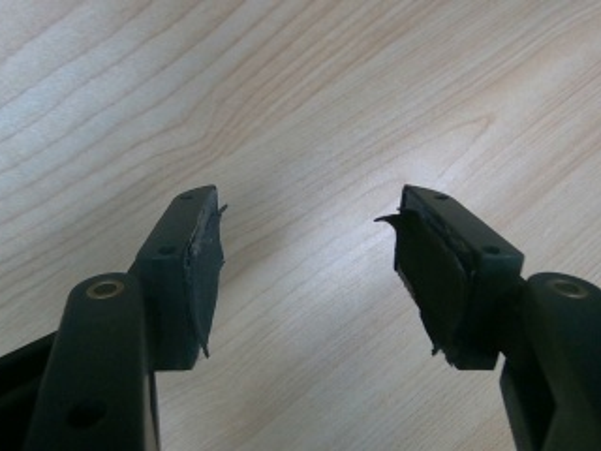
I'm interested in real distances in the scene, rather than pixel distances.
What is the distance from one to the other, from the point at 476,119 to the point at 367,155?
0.172 ft

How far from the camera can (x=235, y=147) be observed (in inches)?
5.94

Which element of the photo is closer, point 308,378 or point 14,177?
point 14,177

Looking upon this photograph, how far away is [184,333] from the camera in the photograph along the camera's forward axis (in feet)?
0.266

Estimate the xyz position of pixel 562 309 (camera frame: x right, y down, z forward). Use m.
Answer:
(0.044, 0.014, 0.070)

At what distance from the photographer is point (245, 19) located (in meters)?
0.151

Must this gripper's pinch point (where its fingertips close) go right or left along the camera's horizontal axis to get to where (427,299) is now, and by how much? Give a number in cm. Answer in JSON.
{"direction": "right", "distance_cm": 2.5}

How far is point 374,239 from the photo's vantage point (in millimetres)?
165

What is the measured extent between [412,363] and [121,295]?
0.132 meters

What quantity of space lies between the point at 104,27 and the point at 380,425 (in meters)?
0.183

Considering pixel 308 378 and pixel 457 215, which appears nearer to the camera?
pixel 457 215

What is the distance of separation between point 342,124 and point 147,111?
0.073m

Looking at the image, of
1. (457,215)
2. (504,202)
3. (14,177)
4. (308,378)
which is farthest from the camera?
(504,202)

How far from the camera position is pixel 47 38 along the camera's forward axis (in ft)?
0.441

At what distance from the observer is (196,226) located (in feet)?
0.294

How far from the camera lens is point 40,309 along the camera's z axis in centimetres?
13.4

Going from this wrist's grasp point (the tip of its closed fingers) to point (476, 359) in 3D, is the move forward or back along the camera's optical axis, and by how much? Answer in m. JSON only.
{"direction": "back", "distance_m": 0.026}

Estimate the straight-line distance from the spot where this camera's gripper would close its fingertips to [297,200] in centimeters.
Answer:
4.7

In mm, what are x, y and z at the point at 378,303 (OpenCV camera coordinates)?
(31, 31, 165)

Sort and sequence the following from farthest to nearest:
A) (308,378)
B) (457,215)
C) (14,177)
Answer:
(308,378) > (14,177) > (457,215)

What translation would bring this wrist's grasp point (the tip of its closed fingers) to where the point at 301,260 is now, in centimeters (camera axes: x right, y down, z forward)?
(-0.4, 1.1, 4.5)

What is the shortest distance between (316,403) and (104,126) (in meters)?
0.129

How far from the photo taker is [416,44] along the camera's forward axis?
0.169 metres

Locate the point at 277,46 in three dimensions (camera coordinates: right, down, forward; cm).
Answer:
(-0.9, -6.8, 15.5)

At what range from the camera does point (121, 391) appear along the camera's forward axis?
0.173 ft

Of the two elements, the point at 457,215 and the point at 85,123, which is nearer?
the point at 457,215

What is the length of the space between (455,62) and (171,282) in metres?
0.154
